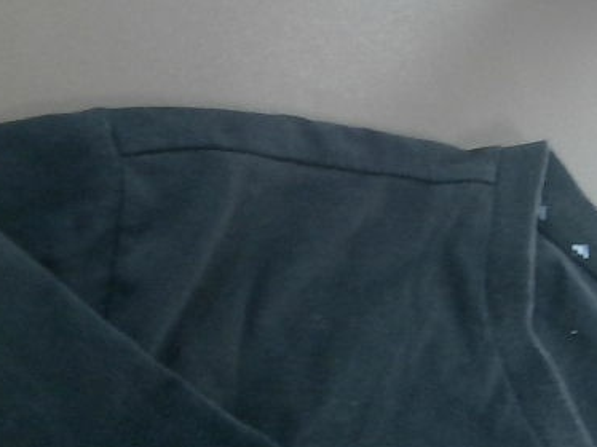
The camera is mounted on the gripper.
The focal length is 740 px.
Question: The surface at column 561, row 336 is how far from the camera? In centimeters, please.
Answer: The camera is 23.9 centimetres from the surface at column 561, row 336.

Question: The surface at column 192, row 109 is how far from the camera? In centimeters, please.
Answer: The camera is 20.5 centimetres from the surface at column 192, row 109.

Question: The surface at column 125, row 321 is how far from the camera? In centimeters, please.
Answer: The camera is 17.9 centimetres from the surface at column 125, row 321.

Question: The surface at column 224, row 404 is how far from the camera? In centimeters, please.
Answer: The camera is 18.7 centimetres from the surface at column 224, row 404.

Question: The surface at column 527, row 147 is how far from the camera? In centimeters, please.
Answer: The camera is 24.3 centimetres from the surface at column 527, row 147.

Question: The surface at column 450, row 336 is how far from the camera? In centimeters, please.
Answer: The camera is 21.9 centimetres from the surface at column 450, row 336.

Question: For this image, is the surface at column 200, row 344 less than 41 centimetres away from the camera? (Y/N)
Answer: Y

